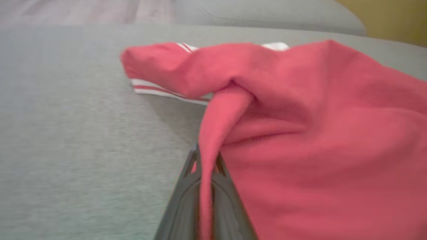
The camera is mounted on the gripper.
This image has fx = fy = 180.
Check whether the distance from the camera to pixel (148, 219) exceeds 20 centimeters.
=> nope
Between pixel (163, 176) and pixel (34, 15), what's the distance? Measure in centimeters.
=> 159.0 centimeters
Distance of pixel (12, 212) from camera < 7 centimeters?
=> nope
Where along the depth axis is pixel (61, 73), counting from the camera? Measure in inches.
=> 7.3 inches
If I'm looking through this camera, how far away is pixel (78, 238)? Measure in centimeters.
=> 9.6 centimeters
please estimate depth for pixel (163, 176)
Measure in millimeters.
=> 127 millimeters
